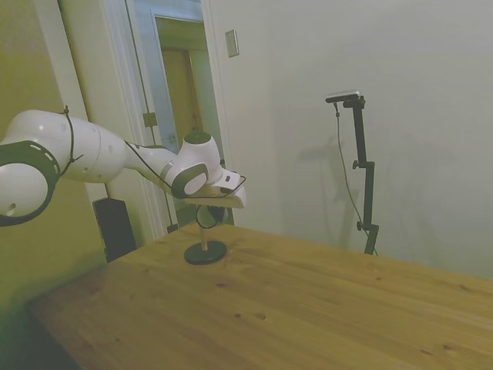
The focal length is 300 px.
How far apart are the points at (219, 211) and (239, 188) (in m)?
0.130
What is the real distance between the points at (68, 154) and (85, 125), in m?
0.063
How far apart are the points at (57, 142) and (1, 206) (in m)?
0.137
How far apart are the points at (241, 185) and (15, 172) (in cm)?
57.3
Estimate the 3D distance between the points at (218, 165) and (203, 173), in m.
0.067
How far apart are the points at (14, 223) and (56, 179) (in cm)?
7.7
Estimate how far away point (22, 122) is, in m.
0.456
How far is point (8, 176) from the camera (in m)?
0.370
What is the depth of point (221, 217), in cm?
97.7
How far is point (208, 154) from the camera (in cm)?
75.9
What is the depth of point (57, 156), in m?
0.472
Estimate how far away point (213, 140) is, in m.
0.772
